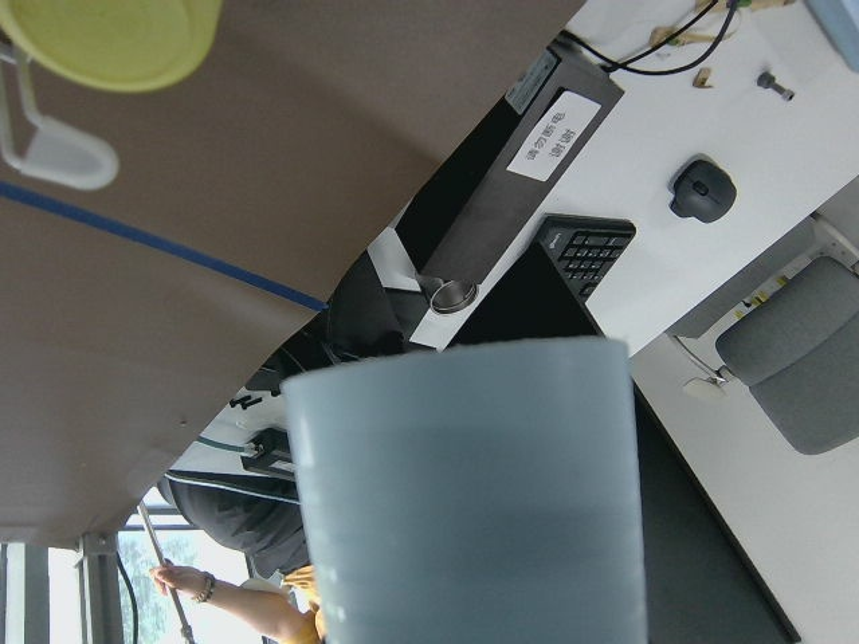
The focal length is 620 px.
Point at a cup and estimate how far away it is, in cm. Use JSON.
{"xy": [470, 475], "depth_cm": 9.8}
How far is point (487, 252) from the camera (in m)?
0.592
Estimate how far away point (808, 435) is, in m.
1.750
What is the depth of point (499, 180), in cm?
52.3
